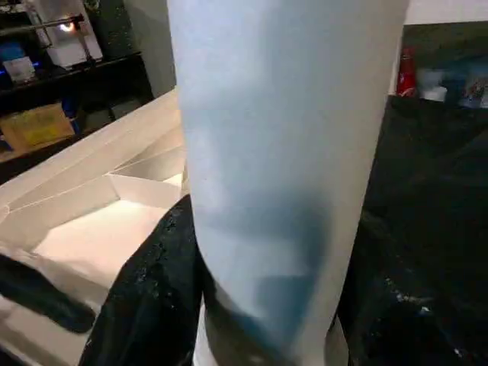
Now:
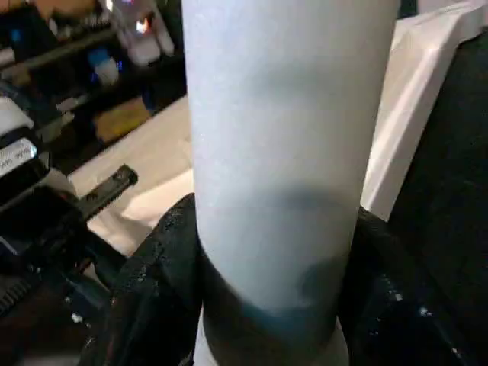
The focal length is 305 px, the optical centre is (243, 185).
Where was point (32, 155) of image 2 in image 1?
out of view
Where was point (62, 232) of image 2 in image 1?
out of view
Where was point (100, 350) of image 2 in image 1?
on the gripper
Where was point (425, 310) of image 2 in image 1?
on the gripper
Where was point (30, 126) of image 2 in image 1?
out of view
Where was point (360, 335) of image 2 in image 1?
on the gripper
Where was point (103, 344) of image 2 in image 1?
on the gripper
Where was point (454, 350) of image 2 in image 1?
on the gripper
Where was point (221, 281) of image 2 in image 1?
on the gripper
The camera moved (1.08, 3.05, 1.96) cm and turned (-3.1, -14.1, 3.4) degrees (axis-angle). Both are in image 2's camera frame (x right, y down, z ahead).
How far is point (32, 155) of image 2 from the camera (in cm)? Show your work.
In image 1: out of view, so can't triangulate
Depth ~ 15.4 cm
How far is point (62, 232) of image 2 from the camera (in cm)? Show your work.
In image 1: out of view, so can't triangulate
Depth ~ 18.5 cm
